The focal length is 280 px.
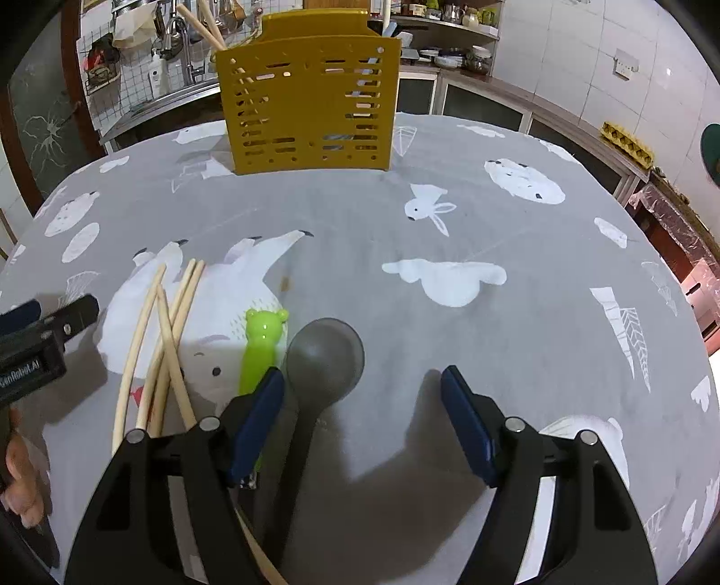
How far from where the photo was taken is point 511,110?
0.875 meters

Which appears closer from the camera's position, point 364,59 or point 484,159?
point 364,59

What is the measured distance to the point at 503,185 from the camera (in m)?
0.242

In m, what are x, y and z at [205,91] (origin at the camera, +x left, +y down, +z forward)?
(0.521, -0.684, 0.630)

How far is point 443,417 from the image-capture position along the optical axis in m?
0.115

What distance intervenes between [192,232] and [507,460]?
0.763 ft

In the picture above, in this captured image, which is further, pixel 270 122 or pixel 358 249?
pixel 270 122

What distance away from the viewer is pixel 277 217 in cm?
19.2

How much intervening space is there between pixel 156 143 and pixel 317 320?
430mm

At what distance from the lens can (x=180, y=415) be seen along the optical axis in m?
0.105

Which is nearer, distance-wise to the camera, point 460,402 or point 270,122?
point 460,402

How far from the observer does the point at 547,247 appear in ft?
0.625

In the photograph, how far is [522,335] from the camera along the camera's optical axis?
0.141 metres

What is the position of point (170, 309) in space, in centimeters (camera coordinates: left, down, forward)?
(11.6, 0.8, 14.0)

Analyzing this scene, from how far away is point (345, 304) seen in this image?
150 millimetres

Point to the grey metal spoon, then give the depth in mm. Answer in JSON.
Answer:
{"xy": [322, 360], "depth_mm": 129}

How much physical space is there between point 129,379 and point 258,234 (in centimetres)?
12.9

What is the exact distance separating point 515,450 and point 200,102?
3.813 feet
